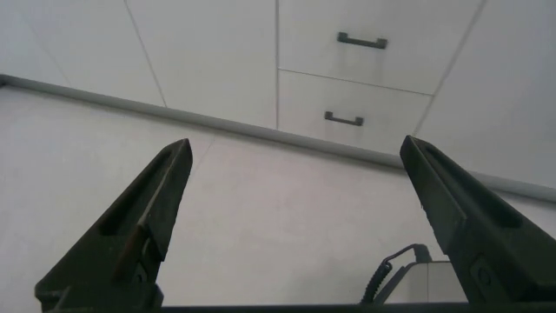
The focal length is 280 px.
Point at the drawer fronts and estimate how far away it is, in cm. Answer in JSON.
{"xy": [356, 78], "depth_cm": 61.5}
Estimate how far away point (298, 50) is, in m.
0.608
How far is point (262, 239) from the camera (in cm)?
70.7
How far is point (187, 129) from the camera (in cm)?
92.9
